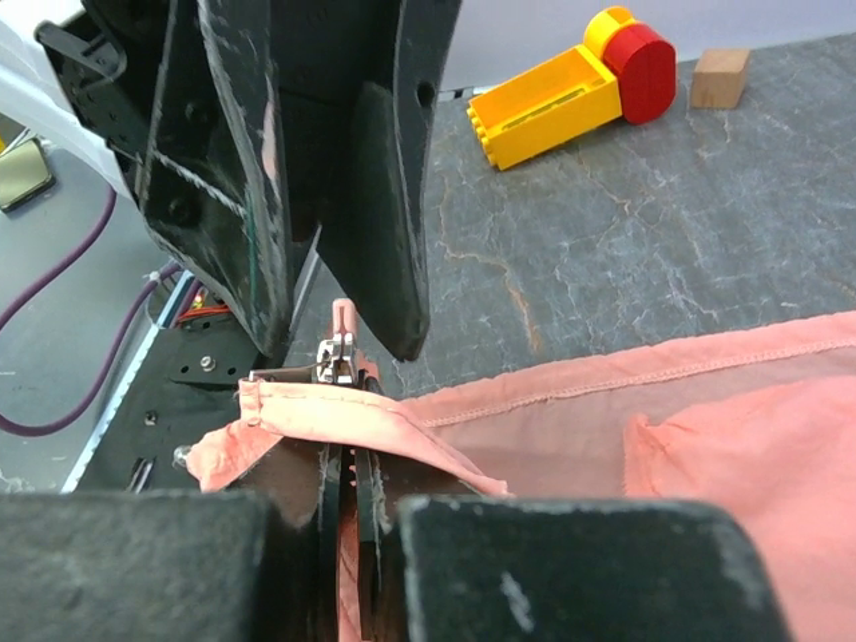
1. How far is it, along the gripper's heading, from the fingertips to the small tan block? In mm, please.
I'd say 308 mm.
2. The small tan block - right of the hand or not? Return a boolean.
true
